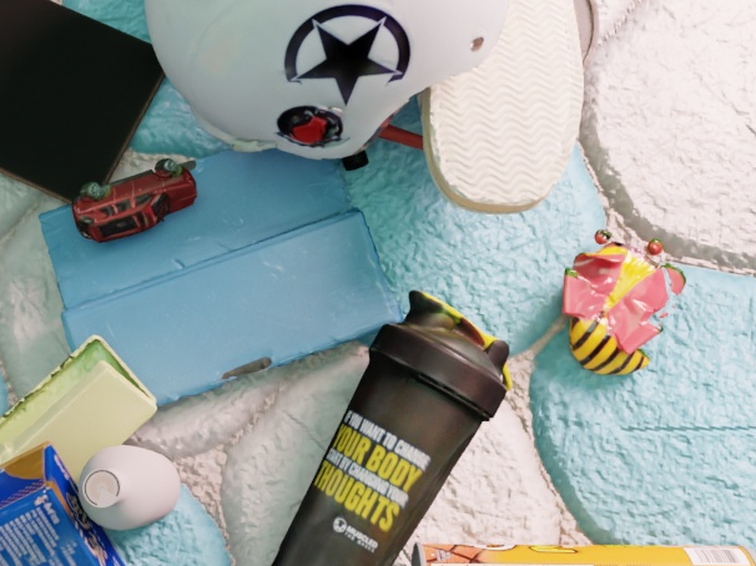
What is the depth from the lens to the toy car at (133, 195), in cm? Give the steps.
Edge pixels: (74, 222), (196, 181)
Actual size parallel to the image plane: about 9.2 cm
Size in the image = sqrt((196 - 74)^2 + (222 - 181)^2) = 129 px
Focal length: about 1140 px
Depth = focal length * actual size / size in the image = 1140 * 9.2 / 129 = 81.3 cm
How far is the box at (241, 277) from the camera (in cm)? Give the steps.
Edge pixels: (62, 323), (365, 220)
Actual size parallel to the image plane: about 23.2 cm
Size in the image = sqrt((365 - 62)^2 + (323 - 220)^2) = 320 px
Depth = focal length * actual size / size in the image = 1140 * 23.2 / 320 = 82.7 cm
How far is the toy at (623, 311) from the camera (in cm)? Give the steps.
Edge pixels: (605, 230), (605, 374)
Actual size parallel to the image plane: about 10.1 cm
Size in the image = 374 - 230 = 144 px
Depth = focal length * actual size / size in the image = 1140 * 10.1 / 144 = 80.0 cm
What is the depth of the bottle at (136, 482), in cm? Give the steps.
Edge pixels: (77, 487), (181, 487)
Actual size parallel to the image plane: about 6.6 cm
Size in the image = 181 - 77 = 104 px
Depth = focal length * actual size / size in the image = 1140 * 6.6 / 104 = 72.3 cm
